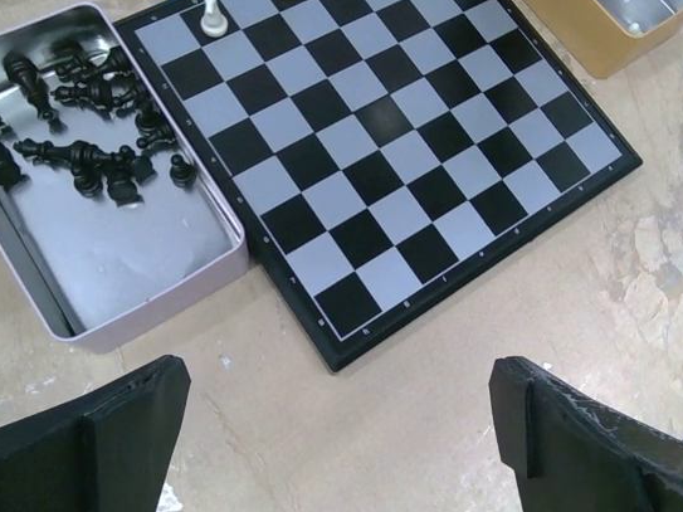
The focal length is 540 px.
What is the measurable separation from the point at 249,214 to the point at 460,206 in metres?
0.141

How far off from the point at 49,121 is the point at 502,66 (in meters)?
0.322

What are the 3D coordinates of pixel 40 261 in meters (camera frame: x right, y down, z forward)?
(-0.184, 0.003, 0.342)

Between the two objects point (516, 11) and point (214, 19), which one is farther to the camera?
point (516, 11)

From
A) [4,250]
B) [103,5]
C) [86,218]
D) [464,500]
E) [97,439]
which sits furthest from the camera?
[103,5]

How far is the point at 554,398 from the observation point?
0.107m

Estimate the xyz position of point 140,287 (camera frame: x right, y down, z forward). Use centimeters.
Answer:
(-12.5, 2.0, 34.3)

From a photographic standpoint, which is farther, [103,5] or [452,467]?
[103,5]

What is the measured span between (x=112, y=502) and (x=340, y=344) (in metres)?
0.230

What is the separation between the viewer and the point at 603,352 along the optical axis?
362 mm

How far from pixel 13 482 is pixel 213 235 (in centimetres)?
28.8

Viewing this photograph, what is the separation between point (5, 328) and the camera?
330 mm

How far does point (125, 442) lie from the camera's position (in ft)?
0.361

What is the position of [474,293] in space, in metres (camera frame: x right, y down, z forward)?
(0.092, 0.026, 0.366)

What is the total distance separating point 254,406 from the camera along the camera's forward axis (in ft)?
1.081

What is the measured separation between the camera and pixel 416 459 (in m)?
0.329

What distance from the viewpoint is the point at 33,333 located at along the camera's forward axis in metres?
0.331

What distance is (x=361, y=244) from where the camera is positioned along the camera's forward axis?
35.2 centimetres

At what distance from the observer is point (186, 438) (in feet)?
1.051

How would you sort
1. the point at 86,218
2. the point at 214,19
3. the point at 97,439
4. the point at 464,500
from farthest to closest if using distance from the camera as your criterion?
the point at 214,19 > the point at 86,218 > the point at 464,500 > the point at 97,439

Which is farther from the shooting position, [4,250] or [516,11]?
[516,11]

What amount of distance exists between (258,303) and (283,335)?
0.026m

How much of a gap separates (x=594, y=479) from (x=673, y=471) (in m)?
0.018
